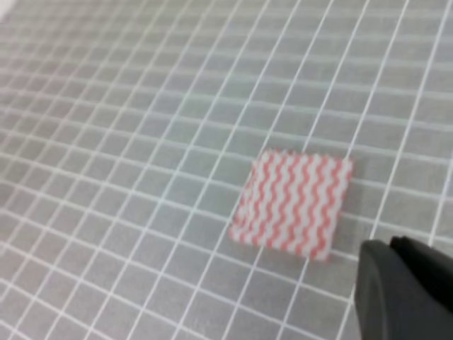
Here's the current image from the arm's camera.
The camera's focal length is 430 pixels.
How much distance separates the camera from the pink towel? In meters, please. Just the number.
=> 0.437
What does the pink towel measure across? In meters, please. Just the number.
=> 0.106
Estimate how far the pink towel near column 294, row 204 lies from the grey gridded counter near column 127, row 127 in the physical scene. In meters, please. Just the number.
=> 0.283
